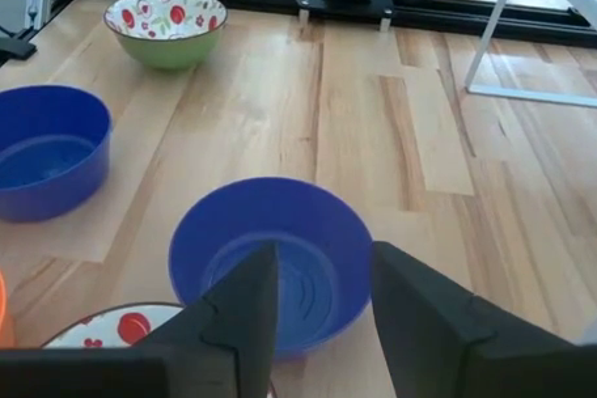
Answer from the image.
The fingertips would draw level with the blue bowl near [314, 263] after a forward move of 16.1 centimeters.
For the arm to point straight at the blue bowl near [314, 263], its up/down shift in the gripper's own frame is 9.6 centimeters down.
